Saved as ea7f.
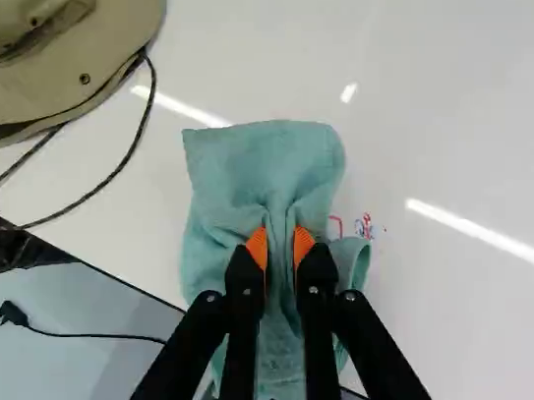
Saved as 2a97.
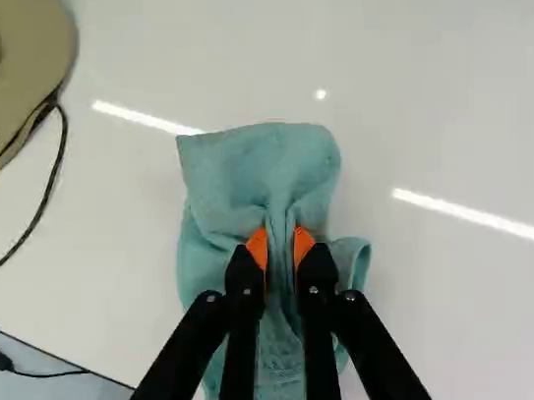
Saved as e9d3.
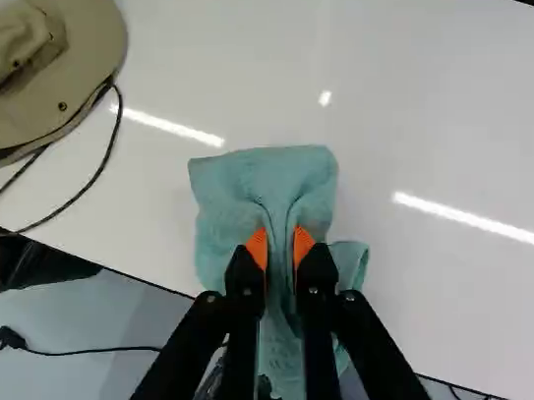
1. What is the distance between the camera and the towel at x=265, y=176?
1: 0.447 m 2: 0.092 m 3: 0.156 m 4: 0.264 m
3: 0.156 m
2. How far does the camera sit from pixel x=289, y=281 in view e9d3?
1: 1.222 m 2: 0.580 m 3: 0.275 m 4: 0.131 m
4: 0.131 m
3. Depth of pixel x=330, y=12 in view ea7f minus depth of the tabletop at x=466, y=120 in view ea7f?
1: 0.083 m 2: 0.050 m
2: 0.050 m
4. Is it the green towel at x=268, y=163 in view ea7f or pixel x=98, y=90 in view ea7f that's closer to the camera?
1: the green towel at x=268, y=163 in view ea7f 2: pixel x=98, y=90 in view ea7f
1: the green towel at x=268, y=163 in view ea7f
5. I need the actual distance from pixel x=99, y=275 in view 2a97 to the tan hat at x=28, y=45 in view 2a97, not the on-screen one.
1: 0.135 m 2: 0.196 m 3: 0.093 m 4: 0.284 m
4: 0.284 m
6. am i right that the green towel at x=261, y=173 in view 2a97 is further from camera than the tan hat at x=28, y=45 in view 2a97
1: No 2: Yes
1: No
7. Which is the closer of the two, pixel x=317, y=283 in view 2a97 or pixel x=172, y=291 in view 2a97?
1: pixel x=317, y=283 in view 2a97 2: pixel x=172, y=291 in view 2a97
1: pixel x=317, y=283 in view 2a97
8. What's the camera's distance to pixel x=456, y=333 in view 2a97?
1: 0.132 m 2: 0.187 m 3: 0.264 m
2: 0.187 m
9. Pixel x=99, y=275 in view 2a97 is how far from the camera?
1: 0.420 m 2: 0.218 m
2: 0.218 m
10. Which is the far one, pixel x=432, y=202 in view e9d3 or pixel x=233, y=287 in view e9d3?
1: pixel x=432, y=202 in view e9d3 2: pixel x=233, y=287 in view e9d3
1: pixel x=432, y=202 in view e9d3
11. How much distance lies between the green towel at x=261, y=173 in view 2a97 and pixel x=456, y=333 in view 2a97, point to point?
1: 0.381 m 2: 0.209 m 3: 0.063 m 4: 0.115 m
2: 0.209 m
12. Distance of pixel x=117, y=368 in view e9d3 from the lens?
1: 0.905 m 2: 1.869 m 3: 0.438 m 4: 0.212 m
1: 0.905 m
